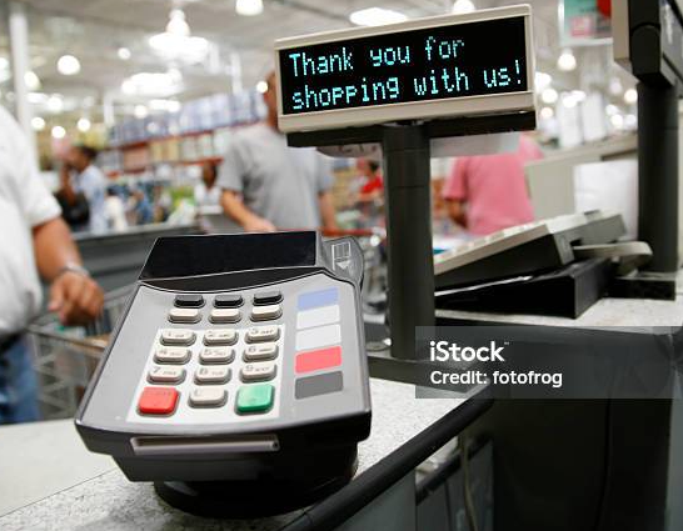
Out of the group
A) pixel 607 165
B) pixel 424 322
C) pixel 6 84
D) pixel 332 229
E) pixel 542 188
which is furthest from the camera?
pixel 6 84

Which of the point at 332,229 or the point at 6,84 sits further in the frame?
the point at 6,84

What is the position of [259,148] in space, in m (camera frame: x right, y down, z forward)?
(-0.36, -0.51, 2.70)

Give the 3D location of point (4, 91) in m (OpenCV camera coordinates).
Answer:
(-2.34, -1.21, 4.32)

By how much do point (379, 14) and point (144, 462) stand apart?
6727 mm

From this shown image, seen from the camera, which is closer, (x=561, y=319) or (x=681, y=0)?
(x=561, y=319)

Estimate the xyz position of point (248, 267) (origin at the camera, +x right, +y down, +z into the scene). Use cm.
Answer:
(-9, 0, 61)

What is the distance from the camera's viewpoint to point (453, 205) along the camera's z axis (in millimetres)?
2981

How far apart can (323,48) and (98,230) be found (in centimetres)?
528

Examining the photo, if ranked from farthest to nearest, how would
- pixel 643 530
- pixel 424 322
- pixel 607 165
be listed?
pixel 607 165
pixel 643 530
pixel 424 322

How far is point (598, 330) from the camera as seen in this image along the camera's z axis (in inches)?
31.9

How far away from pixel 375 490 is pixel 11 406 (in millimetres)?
1226

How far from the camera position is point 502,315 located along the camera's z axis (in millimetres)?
922

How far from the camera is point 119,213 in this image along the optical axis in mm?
6482

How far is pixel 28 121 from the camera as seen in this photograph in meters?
4.23

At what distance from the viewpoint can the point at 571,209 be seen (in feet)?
5.05

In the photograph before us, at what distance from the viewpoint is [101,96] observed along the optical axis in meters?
12.9

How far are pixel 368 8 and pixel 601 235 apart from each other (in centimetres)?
828

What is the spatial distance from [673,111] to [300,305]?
2.83 feet

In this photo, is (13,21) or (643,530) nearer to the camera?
(643,530)

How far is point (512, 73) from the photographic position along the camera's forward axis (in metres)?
0.70

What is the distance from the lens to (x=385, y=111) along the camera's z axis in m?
0.74

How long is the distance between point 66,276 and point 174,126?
25.7 feet
